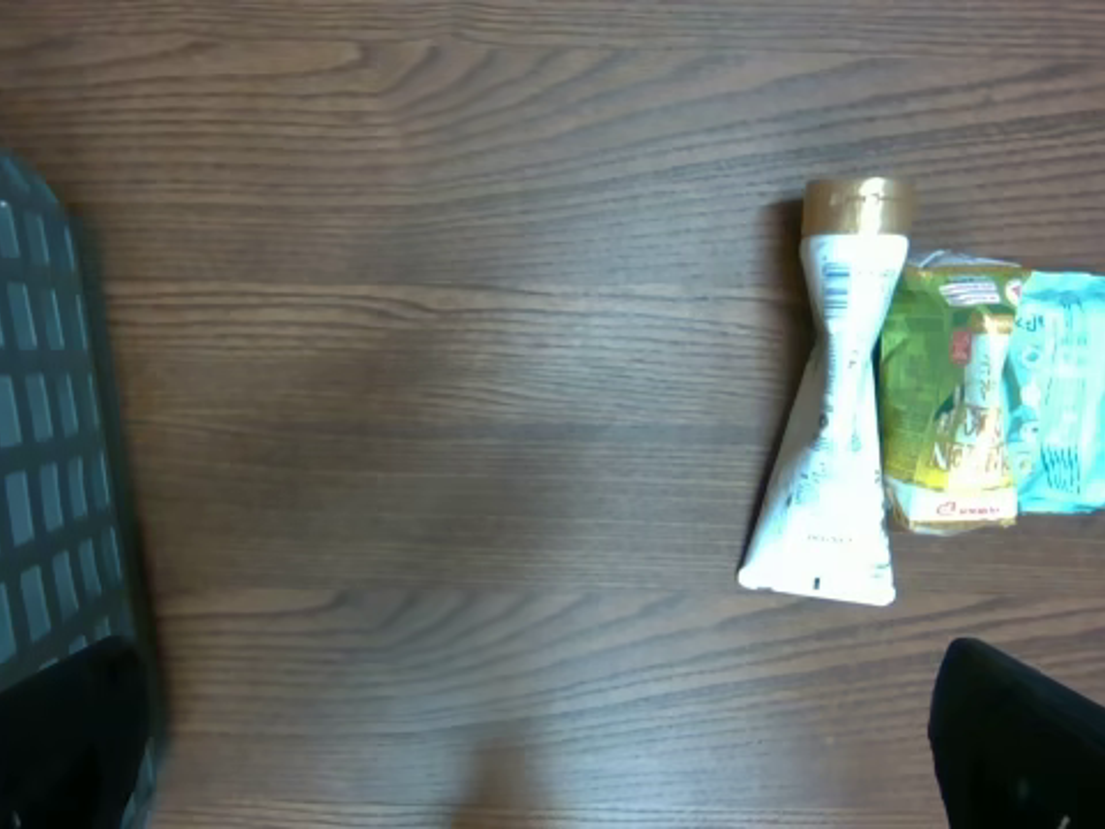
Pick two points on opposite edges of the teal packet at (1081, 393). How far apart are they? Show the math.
True span ~ 12.0 cm
Edge pixels: (1081, 275), (1081, 512)
Apparent span = 512 - 275 = 237 px
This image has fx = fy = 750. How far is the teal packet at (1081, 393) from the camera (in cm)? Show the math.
Depth = focal length * true span / apparent span = 750 * 12.0 / 237 = 38.0 cm
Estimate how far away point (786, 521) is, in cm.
37.6
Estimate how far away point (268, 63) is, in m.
0.384
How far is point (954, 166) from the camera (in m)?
0.390
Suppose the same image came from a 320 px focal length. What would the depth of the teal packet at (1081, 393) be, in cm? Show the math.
Depth = focal length * true span / apparent span = 320 * 12.0 / 237 = 16.2 cm
